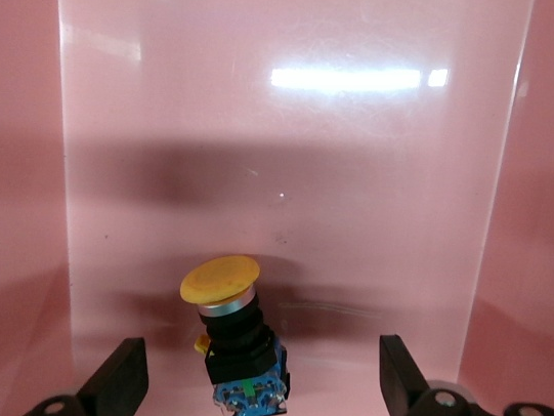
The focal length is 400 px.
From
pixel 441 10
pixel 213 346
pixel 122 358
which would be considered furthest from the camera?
pixel 213 346

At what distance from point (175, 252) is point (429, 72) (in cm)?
15.6

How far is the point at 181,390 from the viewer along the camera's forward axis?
9.16 inches

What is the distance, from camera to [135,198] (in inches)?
8.14

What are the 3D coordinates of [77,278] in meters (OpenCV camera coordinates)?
(-0.109, 0.038, 0.219)

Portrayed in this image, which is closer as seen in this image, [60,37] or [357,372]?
[60,37]

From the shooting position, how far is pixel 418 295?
0.680ft

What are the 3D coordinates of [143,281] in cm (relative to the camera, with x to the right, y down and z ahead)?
(-7.2, 4.0, 21.8)

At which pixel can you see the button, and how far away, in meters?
[235, 340], 0.192 meters

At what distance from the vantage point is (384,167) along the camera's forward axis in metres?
0.194

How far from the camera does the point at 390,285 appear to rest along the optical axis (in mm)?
208

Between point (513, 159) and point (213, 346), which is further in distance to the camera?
point (213, 346)

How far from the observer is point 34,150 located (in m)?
0.185

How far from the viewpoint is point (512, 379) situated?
168mm

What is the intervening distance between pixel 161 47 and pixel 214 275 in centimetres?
11.2

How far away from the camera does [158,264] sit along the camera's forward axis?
215 mm

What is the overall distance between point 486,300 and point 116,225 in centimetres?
19.2

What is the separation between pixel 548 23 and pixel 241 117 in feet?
0.454

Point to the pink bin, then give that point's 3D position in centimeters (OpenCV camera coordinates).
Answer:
(11, 163), at (-11.5, -1.9, 17.3)
